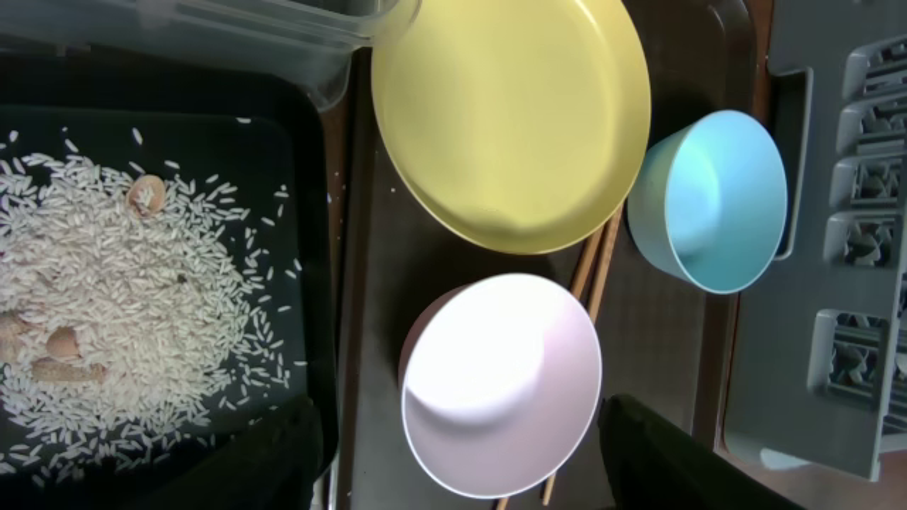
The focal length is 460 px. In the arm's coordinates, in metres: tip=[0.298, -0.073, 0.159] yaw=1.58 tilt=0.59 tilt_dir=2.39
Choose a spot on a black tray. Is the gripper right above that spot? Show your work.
Black tray: pixel (177, 101)
Going straight down, the gripper lands at: (332, 311)
Offset right in the image ≈ -0.066 m
Offset up in the image ≈ 0.096 m
Image right, in the arm's axes = (cos(yaw), sin(yaw)) = (cos(1.58), sin(1.58)) = (-0.009, 1.000)
Image up, in the arm's axes = (-sin(yaw), cos(yaw)) = (-1.000, -0.009)
Move = offset right * image right + offset up * image up = -0.066 * (-0.009, 1.000) + 0.096 * (-1.000, -0.009) = (-0.095, -0.067) m
New position = tip + move = (0.298, -0.073) + (-0.095, -0.067) = (0.203, -0.140) m
Length of the move = sqrt((-0.095)^2 + (-0.067)^2) = 0.116 m
Lined up (within 0.02 m)? 0.116 >= 0.02, so no
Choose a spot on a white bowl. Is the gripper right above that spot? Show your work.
White bowl: pixel (502, 353)
Going straight down, the gripper lands at: (332, 311)
Offset right in the image ≈ 0.106 m
Offset up in the image ≈ -0.035 m
Image right, in the arm's axes = (cos(yaw), sin(yaw)) = (cos(1.58), sin(1.58)) = (-0.009, 1.000)
Image up, in the arm's axes = (-sin(yaw), cos(yaw)) = (-1.000, -0.009)
Move = offset right * image right + offset up * image up = 0.106 * (-0.009, 1.000) + (-0.035) * (-1.000, -0.009) = (0.034, 0.106) m
New position = tip + move = (0.298, -0.073) + (0.034, 0.106) = (0.332, 0.033) m
Length of the move = sqrt(0.034^2 + 0.106^2) = 0.111 m
Lined up (within 0.02 m)? 0.111 >= 0.02, so no
